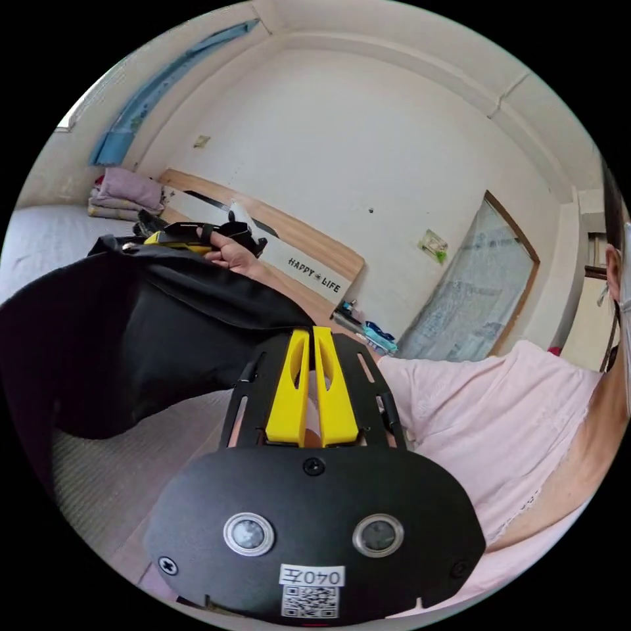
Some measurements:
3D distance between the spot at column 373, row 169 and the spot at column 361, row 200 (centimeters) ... 34
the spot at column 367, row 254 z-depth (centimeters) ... 134
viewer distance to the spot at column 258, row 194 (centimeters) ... 129
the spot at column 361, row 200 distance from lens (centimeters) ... 127
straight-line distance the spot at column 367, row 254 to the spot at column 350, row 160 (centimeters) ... 86
